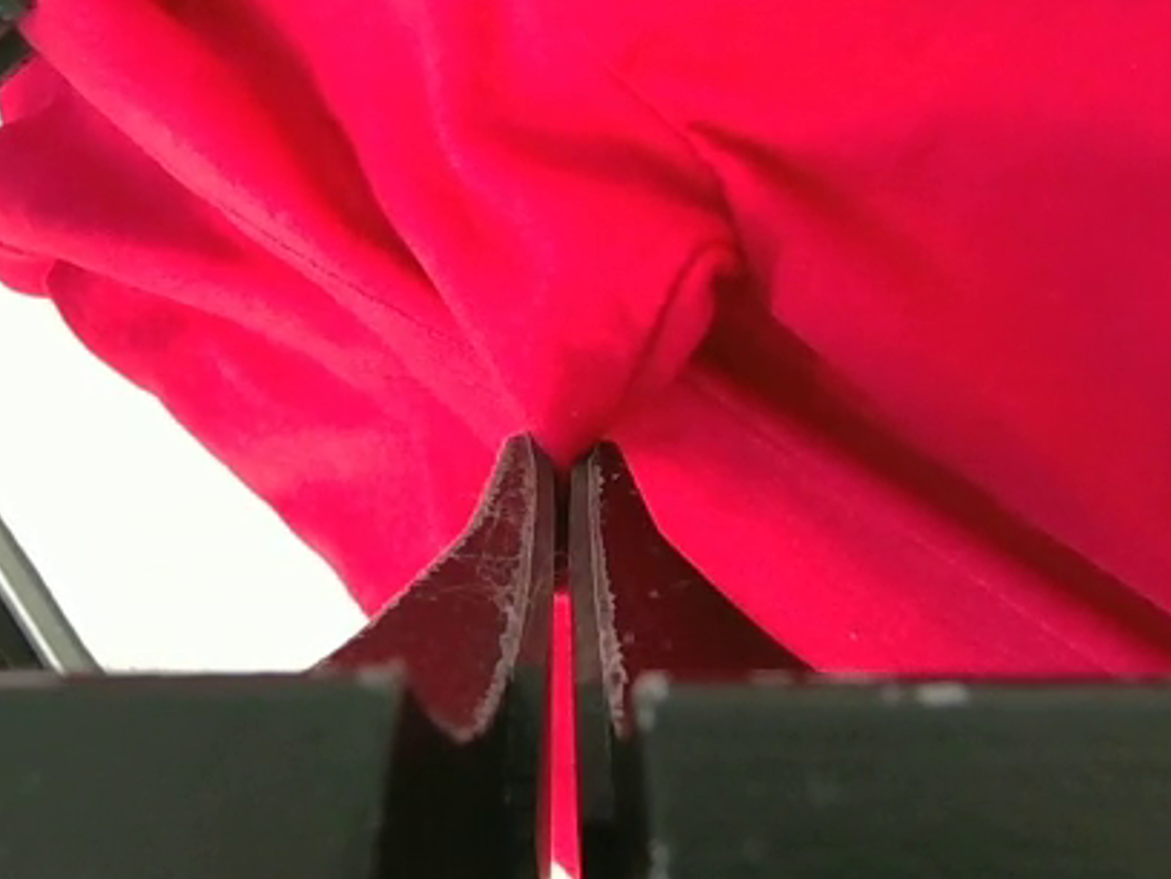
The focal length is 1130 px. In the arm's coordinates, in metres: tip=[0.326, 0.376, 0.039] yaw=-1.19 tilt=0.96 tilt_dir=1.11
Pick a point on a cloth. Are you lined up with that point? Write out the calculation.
Cloth: pixel (885, 73)
Where the gripper would land if lowered straight down: (651, 434)
Error right in the image ≈ 0.037 m
Error up in the image ≈ 0.051 m
Image right, in the arm's axes = (cos(yaw), sin(yaw)) = (cos(-1.19), sin(-1.19)) = (0.372, -0.928)
Image up, in the arm's axes = (-sin(yaw), cos(yaw)) = (0.928, 0.372)
Move = error right * image right + error up * image up = 0.037 * (0.372, -0.928) + 0.051 * (0.928, 0.372) = (0.061, -0.015) m
Target = tip + move = (0.326, 0.376) + (0.061, -0.015) = (0.387, 0.361) m
Length of the move = sqrt(0.061^2 + (-0.015)^2) = 0.063 m
Lined up (within 0.02 m)? 0.063 >= 0.02, so no
